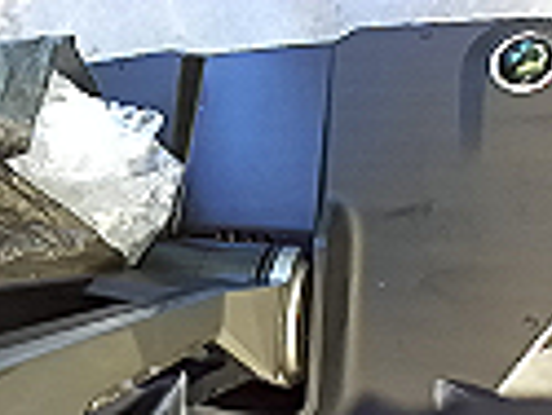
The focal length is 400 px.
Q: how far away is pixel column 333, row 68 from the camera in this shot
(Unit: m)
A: 0.413 meters
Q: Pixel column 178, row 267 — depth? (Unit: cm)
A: 35.8 centimeters
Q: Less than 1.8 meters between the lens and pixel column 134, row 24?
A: yes
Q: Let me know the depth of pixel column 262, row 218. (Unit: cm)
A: 44.5 centimeters
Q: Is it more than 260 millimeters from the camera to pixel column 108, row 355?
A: no
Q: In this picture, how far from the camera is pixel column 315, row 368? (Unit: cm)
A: 38.4 centimeters
